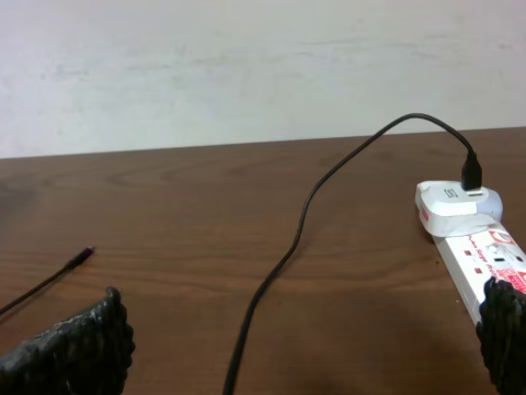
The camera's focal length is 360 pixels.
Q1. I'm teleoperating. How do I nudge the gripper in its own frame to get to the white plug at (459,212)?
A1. Using the gripper's own axes, the move from the fingertips to the white plug at (459,212) is 144 mm to the right, 74 mm down and 211 mm forward.

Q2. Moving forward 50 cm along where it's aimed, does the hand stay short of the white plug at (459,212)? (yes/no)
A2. No.

